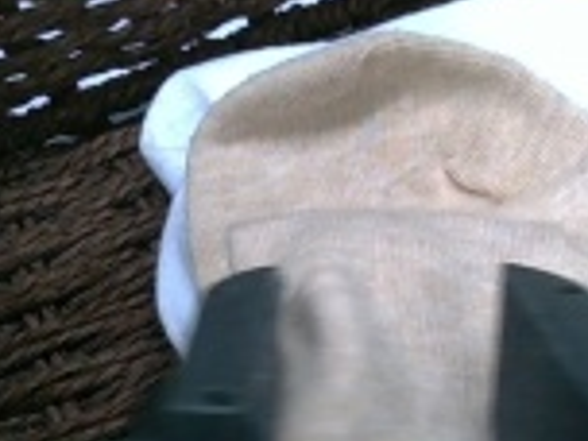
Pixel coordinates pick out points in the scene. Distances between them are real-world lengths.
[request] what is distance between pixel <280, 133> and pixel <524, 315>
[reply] 74 millimetres or so.
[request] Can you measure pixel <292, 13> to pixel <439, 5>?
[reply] I get 38 millimetres.
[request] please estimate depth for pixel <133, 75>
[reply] About 203 millimetres.
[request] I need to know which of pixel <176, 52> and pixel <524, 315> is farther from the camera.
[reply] Pixel <176, 52> is the farther one.
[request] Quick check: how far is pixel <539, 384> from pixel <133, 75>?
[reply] My estimate is 142 millimetres.
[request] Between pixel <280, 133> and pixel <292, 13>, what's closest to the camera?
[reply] Pixel <280, 133>, I think.
